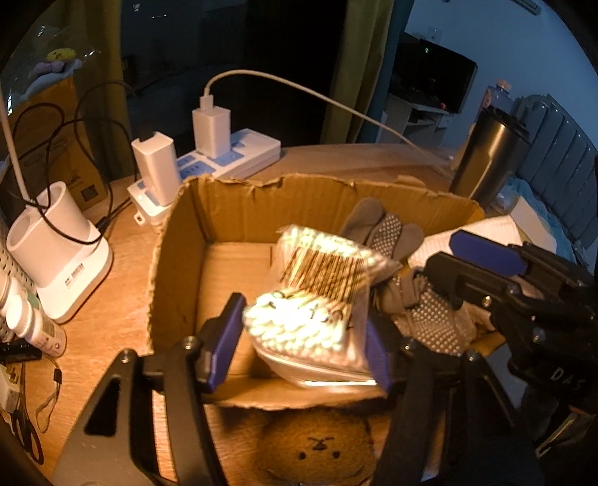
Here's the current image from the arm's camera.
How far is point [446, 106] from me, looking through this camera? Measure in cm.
Around 107.8 cm
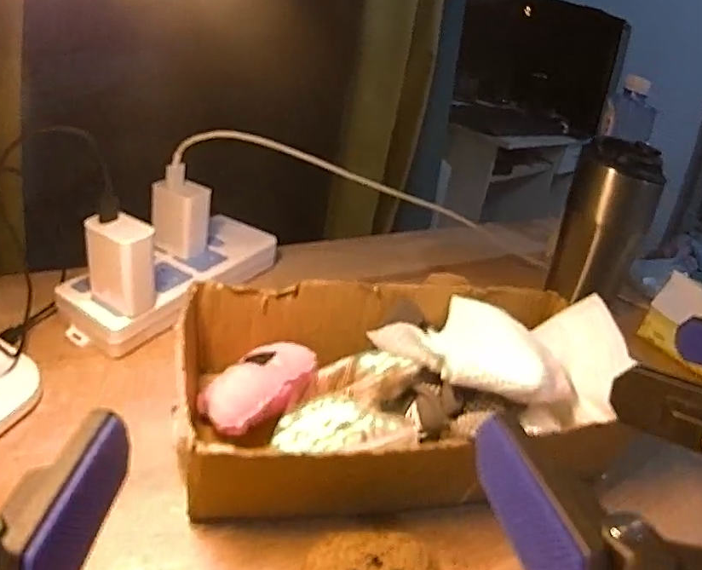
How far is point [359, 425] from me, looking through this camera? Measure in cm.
Around 24.0 cm
